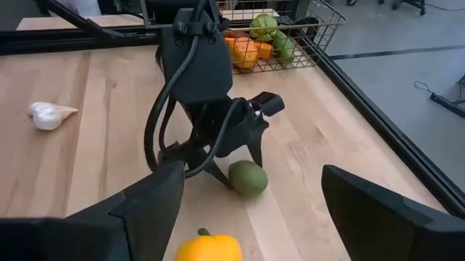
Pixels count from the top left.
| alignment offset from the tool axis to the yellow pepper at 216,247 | 29 mm to the left, then 135 mm down |
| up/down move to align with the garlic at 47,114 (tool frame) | 50 mm down |
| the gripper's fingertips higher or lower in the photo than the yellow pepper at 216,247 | higher |
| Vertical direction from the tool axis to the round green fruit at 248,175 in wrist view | down |
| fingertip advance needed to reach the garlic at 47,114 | 263 mm |
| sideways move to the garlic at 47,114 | 311 mm to the left |
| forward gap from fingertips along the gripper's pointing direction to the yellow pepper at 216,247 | 83 mm |
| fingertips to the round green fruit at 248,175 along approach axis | 190 mm |
